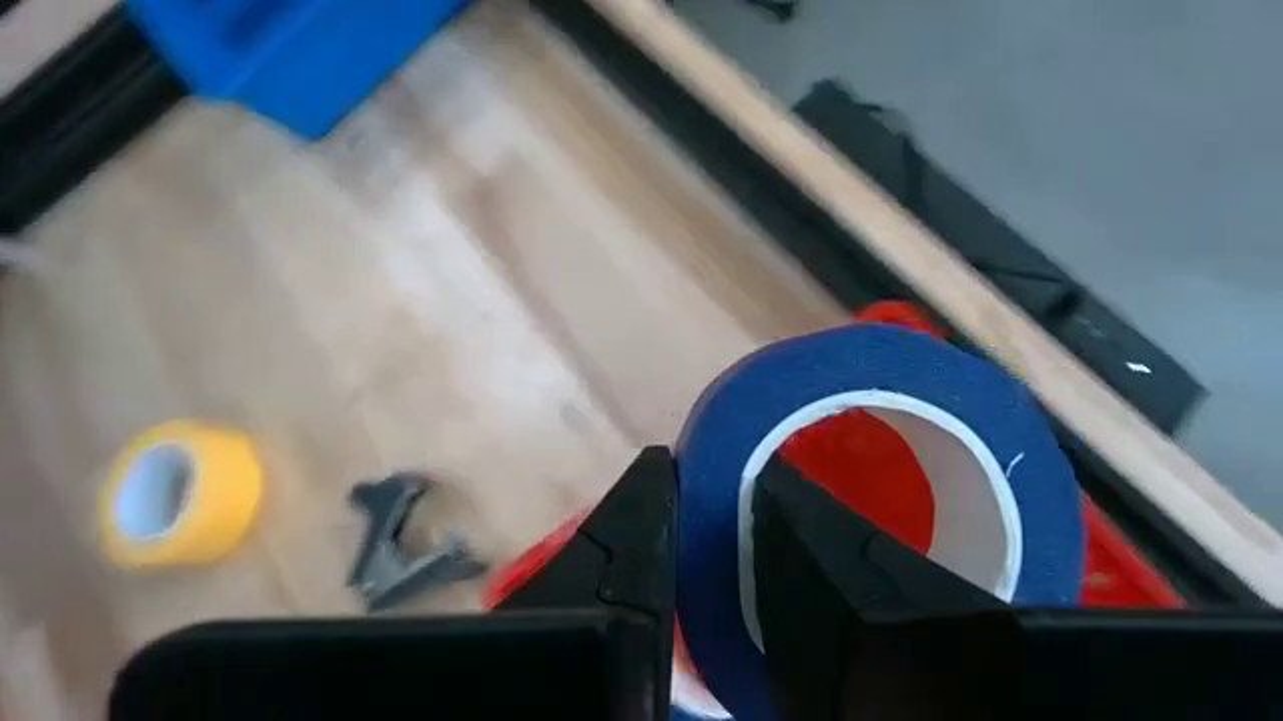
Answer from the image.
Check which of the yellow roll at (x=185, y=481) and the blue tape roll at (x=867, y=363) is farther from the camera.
yellow roll

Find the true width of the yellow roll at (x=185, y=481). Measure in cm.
6.4

